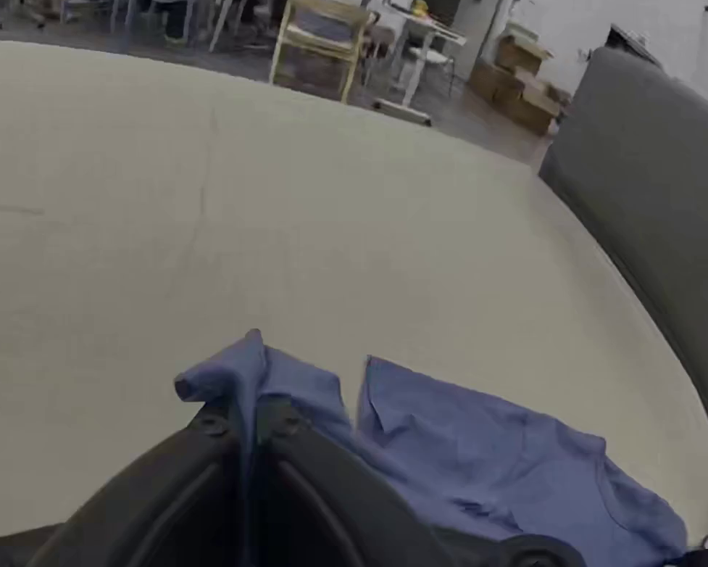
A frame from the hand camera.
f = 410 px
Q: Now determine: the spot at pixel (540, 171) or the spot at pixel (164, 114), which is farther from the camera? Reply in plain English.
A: Looking at the spot at pixel (540, 171) and the spot at pixel (164, 114), the one further back is the spot at pixel (540, 171).
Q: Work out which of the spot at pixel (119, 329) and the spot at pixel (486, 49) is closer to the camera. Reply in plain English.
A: Looking at the spot at pixel (119, 329) and the spot at pixel (486, 49), what sits nearer the lens is the spot at pixel (119, 329).
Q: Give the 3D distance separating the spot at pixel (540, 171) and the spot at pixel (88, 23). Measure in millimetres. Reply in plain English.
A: The vector from the spot at pixel (540, 171) to the spot at pixel (88, 23) has a length of 3739mm.
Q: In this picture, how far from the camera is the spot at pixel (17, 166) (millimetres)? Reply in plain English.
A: The spot at pixel (17, 166) sits 463mm from the camera.
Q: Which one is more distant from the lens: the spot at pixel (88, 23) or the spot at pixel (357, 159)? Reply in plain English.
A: Of the pair the spot at pixel (88, 23) and the spot at pixel (357, 159), the one farther out is the spot at pixel (88, 23).
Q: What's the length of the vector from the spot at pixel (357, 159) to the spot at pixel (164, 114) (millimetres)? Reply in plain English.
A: The distance separating the spot at pixel (357, 159) and the spot at pixel (164, 114) is roughly 432mm.
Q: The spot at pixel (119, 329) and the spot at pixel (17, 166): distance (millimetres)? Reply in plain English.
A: The actual distance between the spot at pixel (119, 329) and the spot at pixel (17, 166) is close to 362mm.
